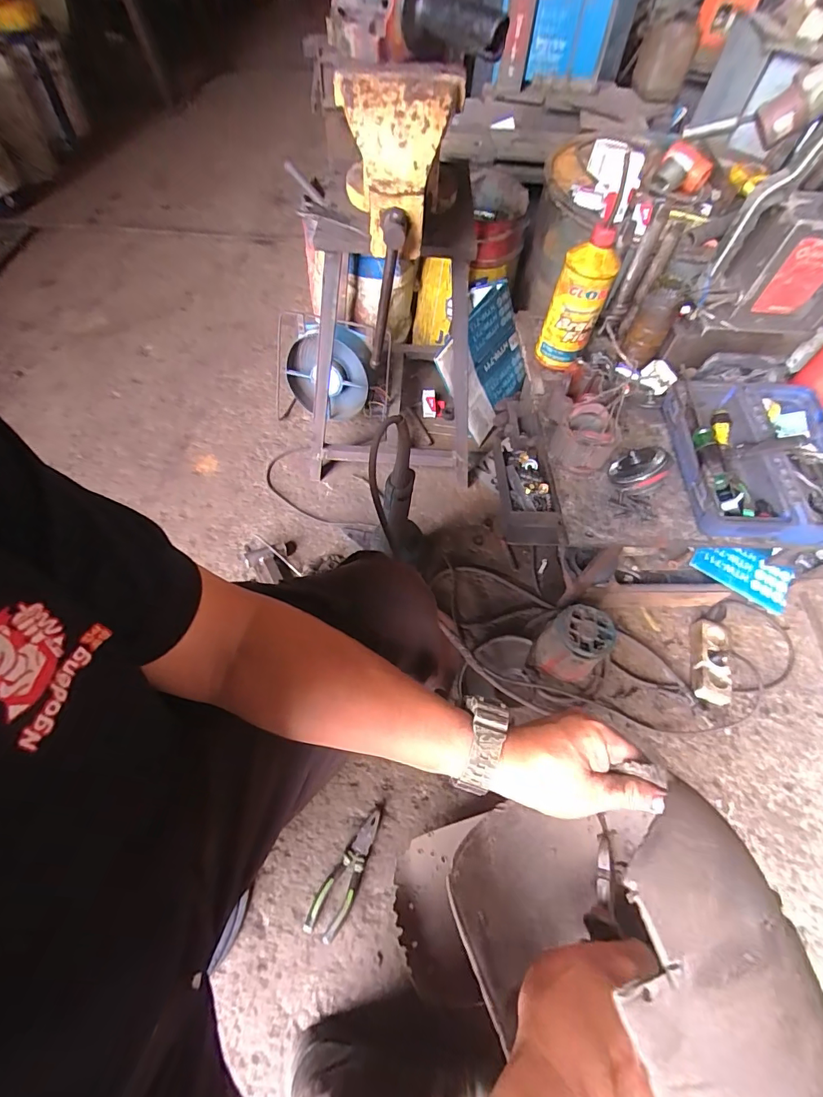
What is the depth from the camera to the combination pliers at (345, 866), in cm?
68.1
